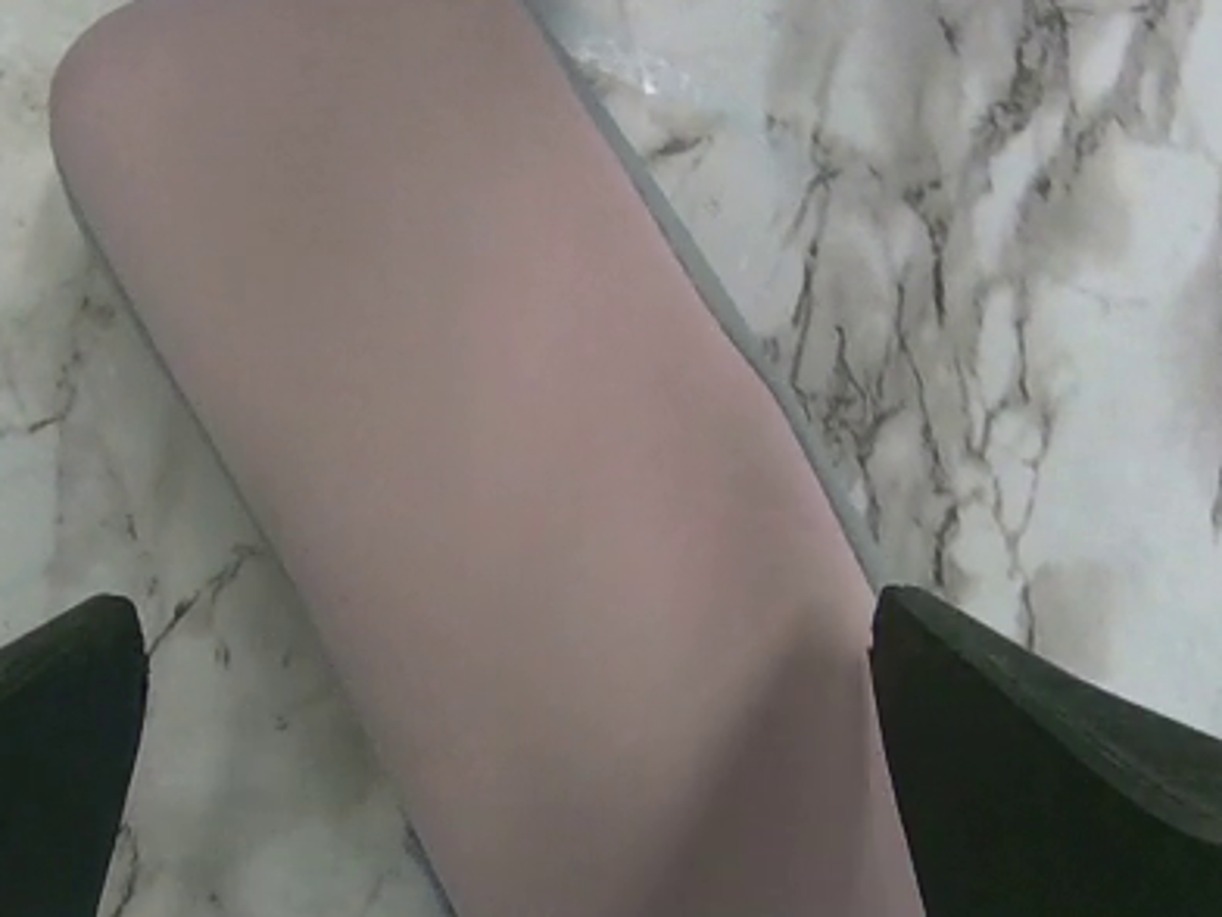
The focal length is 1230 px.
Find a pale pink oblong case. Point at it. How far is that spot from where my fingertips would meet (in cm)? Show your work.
Where the fingertips would meet: pixel (503, 624), depth: about 14.9 cm
Pale pink oblong case: pixel (550, 519), depth: about 15.8 cm
Ahead = object depth - fingertip depth = 15.8 - 14.9 = 0.9 cm
Right of the fingertips: about 0.6 cm
Down from the fingertips: about -1.2 cm
Distance = sqrt(ahead^2 + right^2 + down^2) = sqrt(0.9^2 + 0.6^2 + (-1.2)^2) = 1.6 cm
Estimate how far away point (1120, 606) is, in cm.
24.4
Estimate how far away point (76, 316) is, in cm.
20.5
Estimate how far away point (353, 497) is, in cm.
15.6
